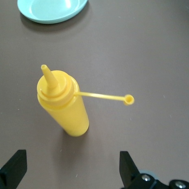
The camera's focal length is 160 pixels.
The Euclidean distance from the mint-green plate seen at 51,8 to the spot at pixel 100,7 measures 137 mm.
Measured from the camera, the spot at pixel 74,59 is 360 mm away.
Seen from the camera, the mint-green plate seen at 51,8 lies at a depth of 433 mm.
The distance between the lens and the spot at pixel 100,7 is 433 mm.
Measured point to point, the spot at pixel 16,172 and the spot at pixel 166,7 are 481 mm apart.
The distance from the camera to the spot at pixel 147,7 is 424 mm.
